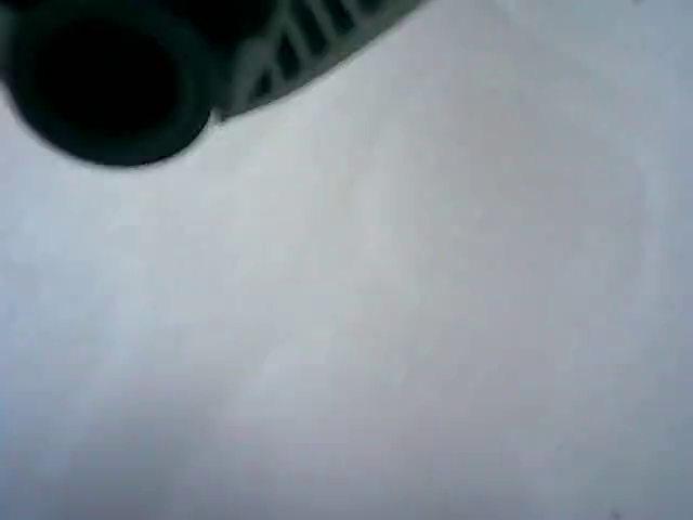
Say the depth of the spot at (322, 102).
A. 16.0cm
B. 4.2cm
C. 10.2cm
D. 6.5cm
A
